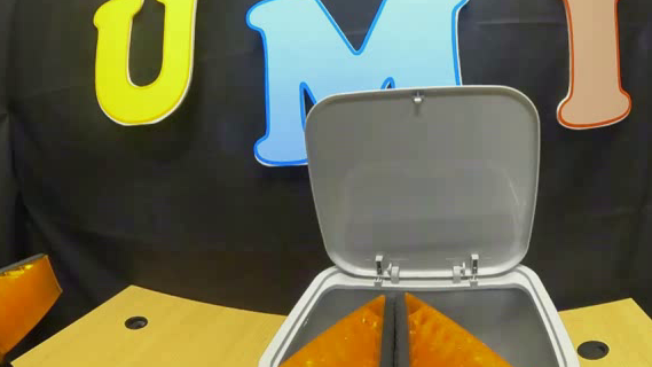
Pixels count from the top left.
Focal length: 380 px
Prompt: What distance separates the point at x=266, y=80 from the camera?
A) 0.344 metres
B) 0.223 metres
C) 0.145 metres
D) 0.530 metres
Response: D

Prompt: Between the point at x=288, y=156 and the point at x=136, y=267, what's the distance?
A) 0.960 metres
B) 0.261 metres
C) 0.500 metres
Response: C

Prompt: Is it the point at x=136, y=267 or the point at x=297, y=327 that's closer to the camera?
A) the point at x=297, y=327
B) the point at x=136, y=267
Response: A

